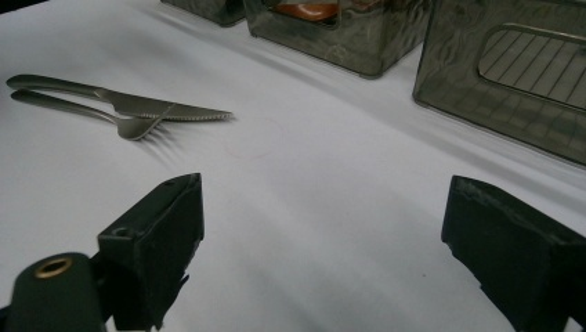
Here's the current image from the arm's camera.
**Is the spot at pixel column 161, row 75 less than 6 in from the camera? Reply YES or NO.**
NO

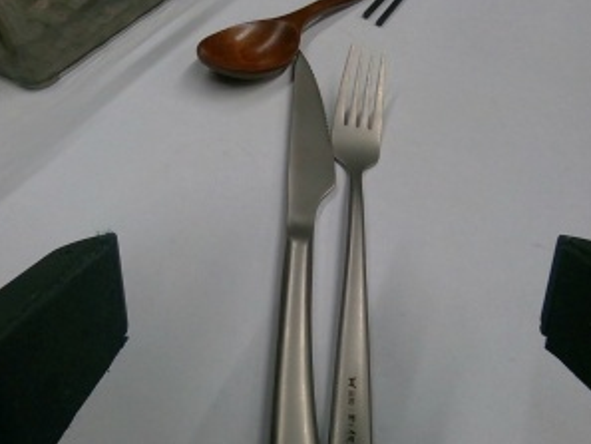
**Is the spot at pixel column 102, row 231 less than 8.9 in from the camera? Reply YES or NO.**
YES

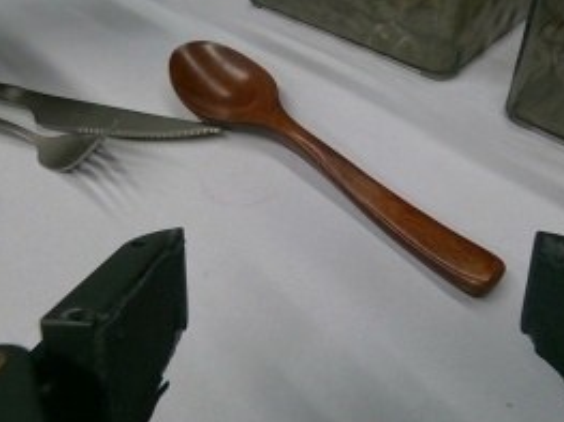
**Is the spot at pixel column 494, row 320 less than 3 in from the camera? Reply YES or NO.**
NO

